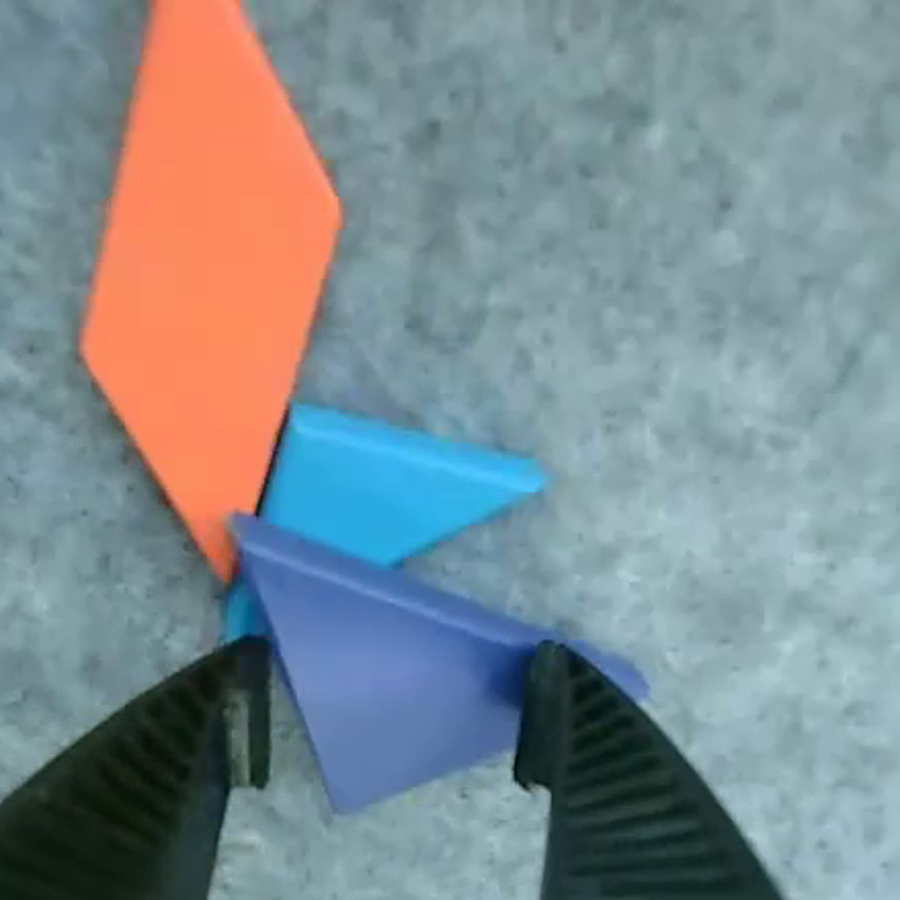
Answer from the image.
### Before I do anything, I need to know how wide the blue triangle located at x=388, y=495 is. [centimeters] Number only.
1.7

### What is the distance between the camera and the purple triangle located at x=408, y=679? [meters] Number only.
0.120

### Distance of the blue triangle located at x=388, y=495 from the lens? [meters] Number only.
0.115

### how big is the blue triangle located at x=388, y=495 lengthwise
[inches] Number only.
1.1

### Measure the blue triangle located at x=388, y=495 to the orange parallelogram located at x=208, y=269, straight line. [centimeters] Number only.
3.5

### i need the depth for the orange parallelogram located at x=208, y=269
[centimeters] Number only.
10.5

